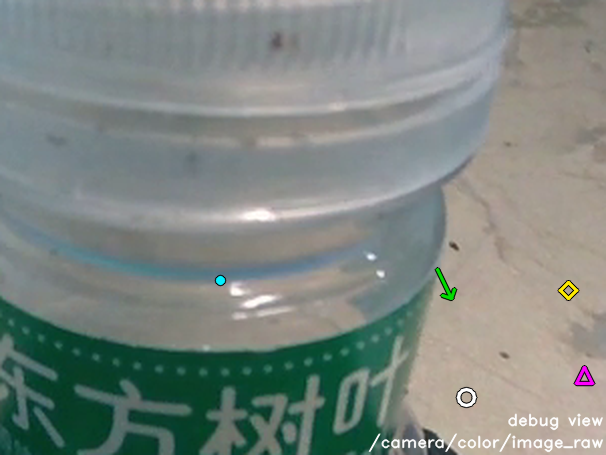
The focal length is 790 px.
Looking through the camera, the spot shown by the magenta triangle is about 24.6 cm away.
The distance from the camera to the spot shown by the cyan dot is 4.5 cm.
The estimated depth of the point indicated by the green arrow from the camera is 27.2 cm.
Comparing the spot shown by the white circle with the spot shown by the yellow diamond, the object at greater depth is the spot shown by the yellow diamond.
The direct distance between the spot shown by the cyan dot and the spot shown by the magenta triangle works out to 22.2 cm.
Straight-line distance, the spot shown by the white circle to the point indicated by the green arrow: 4.3 cm.
